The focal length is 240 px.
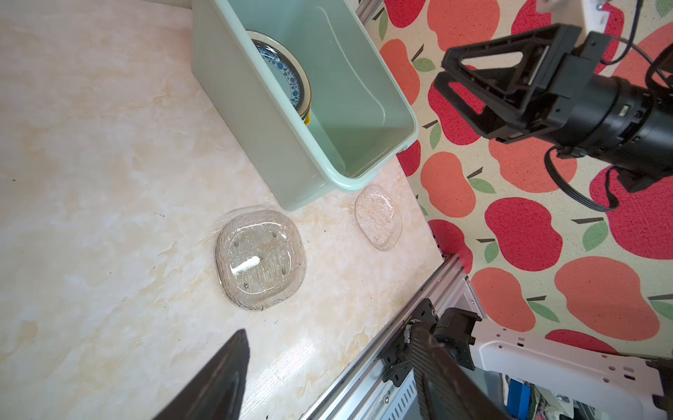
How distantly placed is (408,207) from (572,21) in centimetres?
48.1

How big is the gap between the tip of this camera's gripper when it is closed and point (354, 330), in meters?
0.40

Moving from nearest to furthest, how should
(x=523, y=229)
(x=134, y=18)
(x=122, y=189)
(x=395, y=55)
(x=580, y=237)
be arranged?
(x=122, y=189), (x=134, y=18), (x=580, y=237), (x=523, y=229), (x=395, y=55)

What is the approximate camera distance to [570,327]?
57.5 centimetres

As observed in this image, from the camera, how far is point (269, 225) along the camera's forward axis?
417mm

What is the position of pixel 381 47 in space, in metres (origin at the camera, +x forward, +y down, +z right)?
(0.708, -0.446, 0.152)

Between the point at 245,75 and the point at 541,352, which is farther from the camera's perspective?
the point at 541,352

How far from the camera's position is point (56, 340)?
25.4cm

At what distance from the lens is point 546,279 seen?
1.898ft

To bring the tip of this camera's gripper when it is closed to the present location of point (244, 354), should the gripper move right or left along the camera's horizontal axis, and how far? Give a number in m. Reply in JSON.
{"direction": "left", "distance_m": 0.032}

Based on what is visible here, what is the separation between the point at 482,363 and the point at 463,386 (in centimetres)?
43.2

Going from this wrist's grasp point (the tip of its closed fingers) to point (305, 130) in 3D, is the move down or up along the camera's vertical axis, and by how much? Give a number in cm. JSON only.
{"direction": "up", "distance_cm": 13.4}

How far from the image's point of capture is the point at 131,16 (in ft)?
1.29

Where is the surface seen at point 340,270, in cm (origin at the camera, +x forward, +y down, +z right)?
(47.9, 12.3, 1.9)

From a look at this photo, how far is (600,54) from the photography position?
0.554 ft

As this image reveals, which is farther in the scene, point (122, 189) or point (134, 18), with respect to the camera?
point (134, 18)

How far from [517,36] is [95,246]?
48.5cm

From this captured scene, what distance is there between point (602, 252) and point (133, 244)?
2.797 ft

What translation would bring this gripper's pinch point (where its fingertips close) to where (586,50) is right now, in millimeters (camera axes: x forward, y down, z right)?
(76, -156, 186)

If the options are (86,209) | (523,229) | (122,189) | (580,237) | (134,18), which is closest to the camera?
(86,209)

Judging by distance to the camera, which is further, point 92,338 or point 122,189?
point 122,189

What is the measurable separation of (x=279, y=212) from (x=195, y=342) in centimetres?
21.1

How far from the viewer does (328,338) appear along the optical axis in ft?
1.38

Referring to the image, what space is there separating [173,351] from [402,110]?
494mm

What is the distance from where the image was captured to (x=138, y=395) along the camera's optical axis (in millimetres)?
275

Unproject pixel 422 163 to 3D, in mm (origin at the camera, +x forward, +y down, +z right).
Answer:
(721, -120, 278)

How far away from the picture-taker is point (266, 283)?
1.278 ft
